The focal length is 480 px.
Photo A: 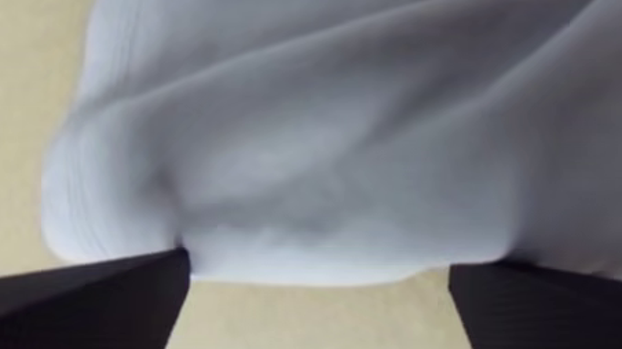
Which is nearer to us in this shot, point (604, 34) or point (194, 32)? point (604, 34)
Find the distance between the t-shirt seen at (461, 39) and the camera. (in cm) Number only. 10.6
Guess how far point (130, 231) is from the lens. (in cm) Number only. 12.6
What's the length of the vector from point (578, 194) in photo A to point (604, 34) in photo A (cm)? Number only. 4.0
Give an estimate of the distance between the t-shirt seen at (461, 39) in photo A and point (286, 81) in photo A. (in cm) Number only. 4.4
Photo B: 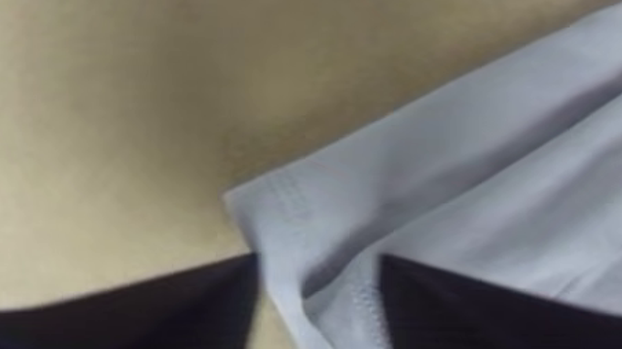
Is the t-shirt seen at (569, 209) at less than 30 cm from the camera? yes
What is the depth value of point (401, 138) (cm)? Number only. 14.5
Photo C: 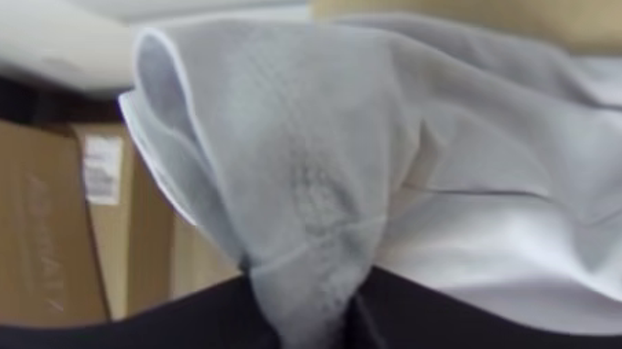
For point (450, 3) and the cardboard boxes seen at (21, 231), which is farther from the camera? cardboard boxes seen at (21, 231)
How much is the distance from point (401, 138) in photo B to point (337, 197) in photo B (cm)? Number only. 2.7
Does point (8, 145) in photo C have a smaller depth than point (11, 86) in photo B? no
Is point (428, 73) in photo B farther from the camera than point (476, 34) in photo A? yes
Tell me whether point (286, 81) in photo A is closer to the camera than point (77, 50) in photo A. yes
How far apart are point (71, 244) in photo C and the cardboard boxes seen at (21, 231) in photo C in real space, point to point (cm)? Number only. 14.5
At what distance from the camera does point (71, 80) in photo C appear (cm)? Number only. 107.6
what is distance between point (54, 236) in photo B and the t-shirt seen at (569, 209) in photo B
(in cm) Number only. 16.2
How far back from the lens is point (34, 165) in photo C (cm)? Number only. 86.8
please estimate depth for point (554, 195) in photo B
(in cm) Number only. 14.0
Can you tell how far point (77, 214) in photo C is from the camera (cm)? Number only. 96.9
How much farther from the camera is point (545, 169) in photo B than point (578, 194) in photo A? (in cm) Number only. 4.4
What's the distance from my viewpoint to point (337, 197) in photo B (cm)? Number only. 14.0
